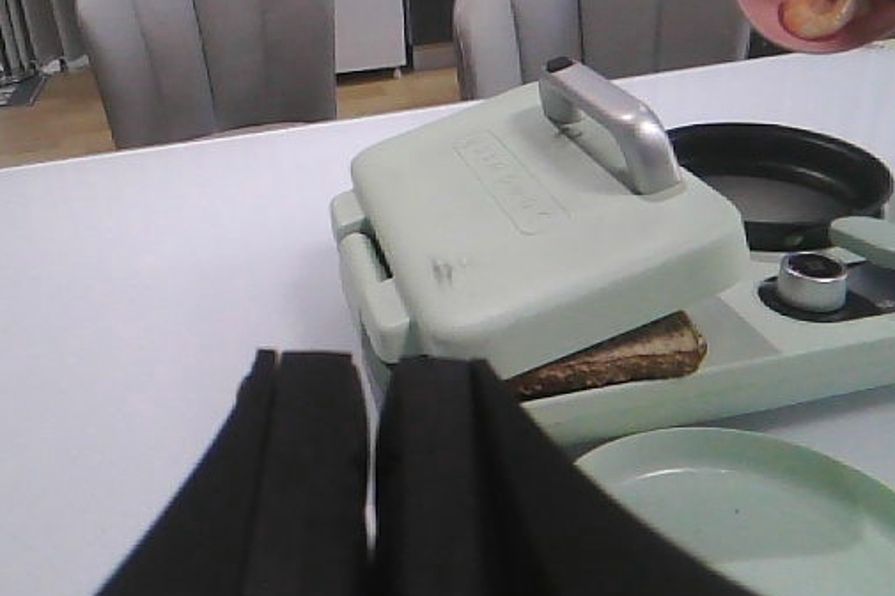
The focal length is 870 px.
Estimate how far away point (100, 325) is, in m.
0.62
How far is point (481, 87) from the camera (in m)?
1.37
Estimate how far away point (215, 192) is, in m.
0.81
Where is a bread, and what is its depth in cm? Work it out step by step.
Pixel: (667, 348)
Endpoints: (538, 398), (702, 335)
Span in pixels = √((702 - 538)² + (398 - 335)²) = 176 px
Physical span ≈ 8.5 cm
Distance from the camera = focal length × physical span / span in pixels = 870 × 8.5 / 176 = 42.0 cm
